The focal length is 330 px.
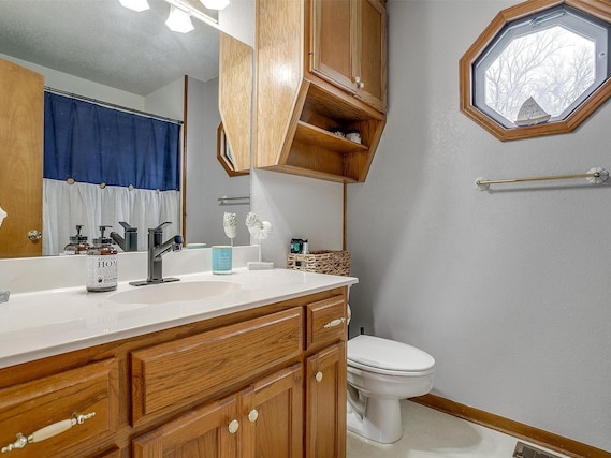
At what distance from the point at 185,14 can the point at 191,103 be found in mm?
393

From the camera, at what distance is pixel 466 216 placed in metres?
1.90

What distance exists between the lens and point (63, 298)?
0.94 m

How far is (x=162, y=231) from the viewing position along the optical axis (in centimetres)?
135

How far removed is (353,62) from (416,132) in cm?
58

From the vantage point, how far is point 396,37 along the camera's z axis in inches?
85.4

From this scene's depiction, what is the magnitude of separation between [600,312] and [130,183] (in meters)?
2.18

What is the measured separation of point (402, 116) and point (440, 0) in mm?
689

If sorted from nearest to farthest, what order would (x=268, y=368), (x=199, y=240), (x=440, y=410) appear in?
(x=268, y=368), (x=199, y=240), (x=440, y=410)

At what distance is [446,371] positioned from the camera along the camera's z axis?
77.5 inches

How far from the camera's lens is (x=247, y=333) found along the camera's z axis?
926 millimetres

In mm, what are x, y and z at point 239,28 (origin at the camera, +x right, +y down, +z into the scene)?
(-348, -1060, 1722)

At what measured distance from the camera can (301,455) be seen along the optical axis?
1.14 metres

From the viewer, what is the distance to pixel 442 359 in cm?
198

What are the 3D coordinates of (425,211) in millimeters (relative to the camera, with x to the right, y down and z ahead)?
(742, -106, 2037)

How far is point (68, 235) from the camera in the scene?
3.74 ft

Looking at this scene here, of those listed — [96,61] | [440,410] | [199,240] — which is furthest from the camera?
[440,410]

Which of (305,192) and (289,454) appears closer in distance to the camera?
(289,454)

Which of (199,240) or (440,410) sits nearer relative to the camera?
(199,240)

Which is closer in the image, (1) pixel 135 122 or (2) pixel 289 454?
(2) pixel 289 454

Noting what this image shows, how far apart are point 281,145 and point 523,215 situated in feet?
4.30

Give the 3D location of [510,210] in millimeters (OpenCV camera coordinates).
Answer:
(1097, -98, 1772)

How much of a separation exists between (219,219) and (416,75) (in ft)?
5.01
